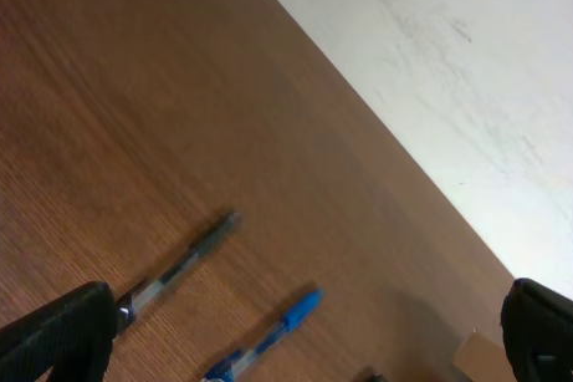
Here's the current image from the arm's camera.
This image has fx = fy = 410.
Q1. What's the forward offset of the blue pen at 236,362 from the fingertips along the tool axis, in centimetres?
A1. 9.1 cm.

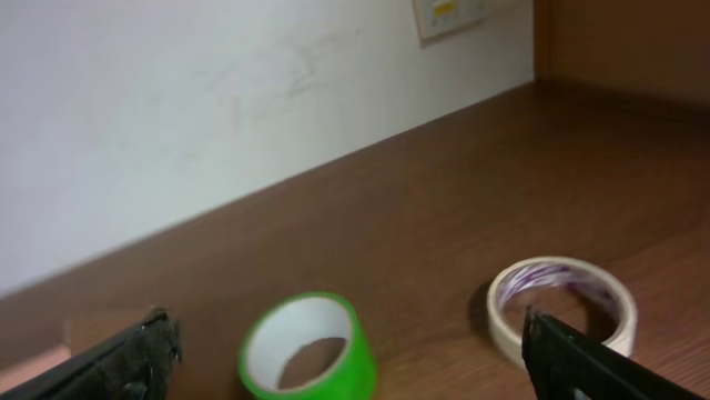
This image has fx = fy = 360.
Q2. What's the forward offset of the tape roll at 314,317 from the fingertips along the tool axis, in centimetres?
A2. 15.9 cm.

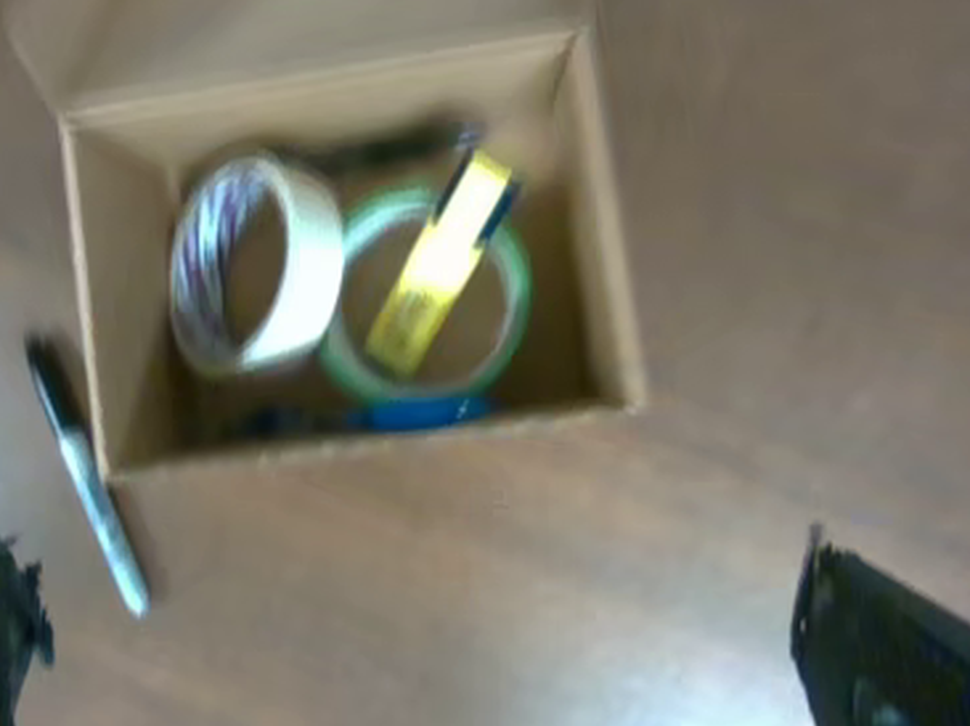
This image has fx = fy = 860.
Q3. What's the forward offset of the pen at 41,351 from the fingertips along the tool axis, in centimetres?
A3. 28.2 cm.

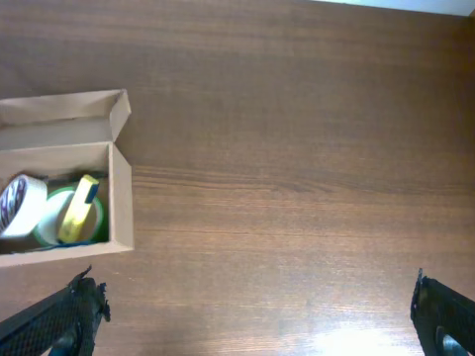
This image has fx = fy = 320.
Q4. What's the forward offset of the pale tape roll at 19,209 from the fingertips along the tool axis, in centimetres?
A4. 28.2 cm.

